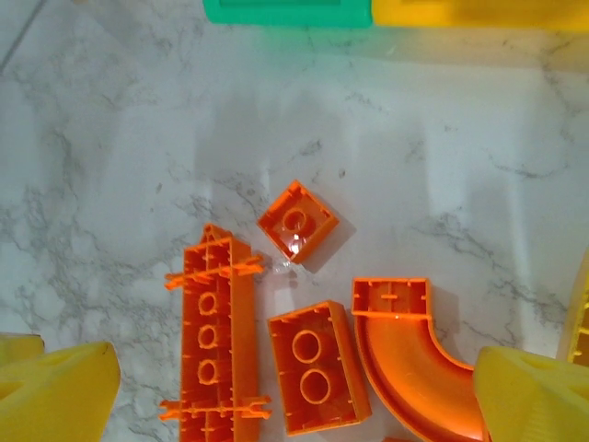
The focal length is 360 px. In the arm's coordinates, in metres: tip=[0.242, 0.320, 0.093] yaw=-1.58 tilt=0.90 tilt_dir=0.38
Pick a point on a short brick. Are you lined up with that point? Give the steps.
Short brick: pixel (317, 369)
Going straight down, the gripper lands at: (366, 365)
Gap right in the picture ≈ -0.017 m
Gap up in the picture ≈ -0.002 m
Picture right, in the arm's axes = (cos(yaw), sin(yaw)) = (cos(-1.58), sin(-1.58)) = (-0.009, -1.000)
Picture up, in the arm's axes = (-sin(yaw), cos(yaw)) = (1.000, -0.009)
Move = gap right × picture right + gap up × picture up = -0.017 × (-0.009, -1.000) + (-0.002) × (1.000, -0.009) = (-0.002, 0.017) m
New position = tip + move = (0.242, 0.320) + (-0.002, 0.017) = (0.240, 0.337) m
Length of the move = √((-0.002)² + 0.017²) = 0.017 m
Lined up (within 0.02 m)? 0.017 < 0.02, so yes
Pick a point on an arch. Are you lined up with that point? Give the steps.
Arch: pixel (409, 354)
Going straight down, the gripper lands at: (366, 365)
Gap right in the picture ≈ 0.018 m
Gap up in the picture ≈ 0.004 m
Picture right, in the arm's axes = (cos(yaw), sin(yaw)) = (cos(-1.58), sin(-1.58)) = (-0.009, -1.000)
Picture up, in the arm's axes = (-sin(yaw), cos(yaw)) = (1.000, -0.009)
Move = gap right × picture right + gap up × picture up = 0.018 × (-0.009, -1.000) + 0.004 × (1.000, -0.009) = (0.004, -0.018) m
New position = tip + move = (0.242, 0.320) + (0.004, -0.018) = (0.246, 0.302) m
Length of the move = √(0.004² + (-0.018)²) = 0.018 m
Lined up (within 0.02 m)? 0.018 < 0.02, so yes
